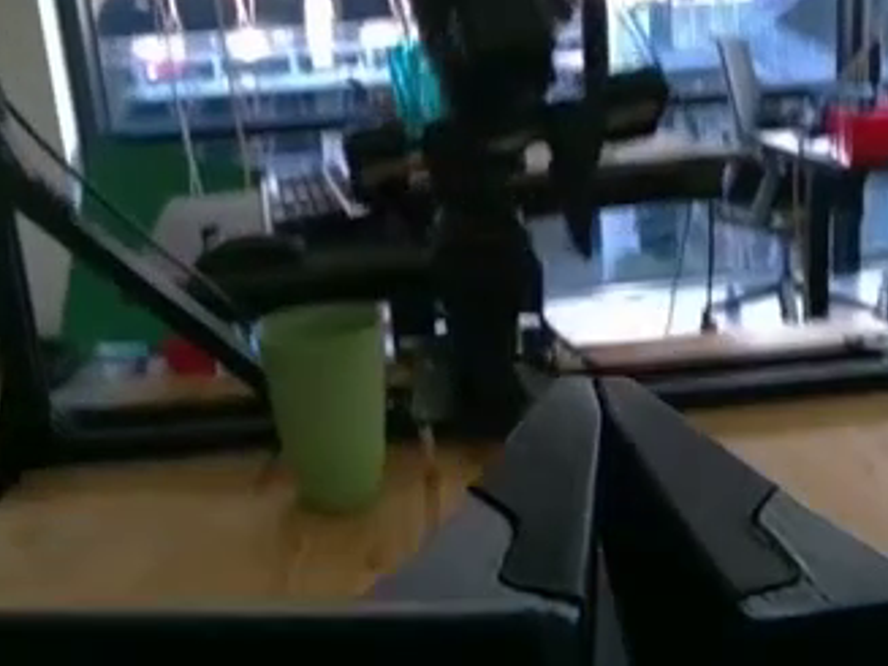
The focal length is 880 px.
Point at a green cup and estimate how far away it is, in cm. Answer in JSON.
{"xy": [346, 343], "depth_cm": 56.0}
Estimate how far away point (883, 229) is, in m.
3.444
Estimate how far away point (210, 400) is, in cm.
74.6
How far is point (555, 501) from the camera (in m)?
0.072
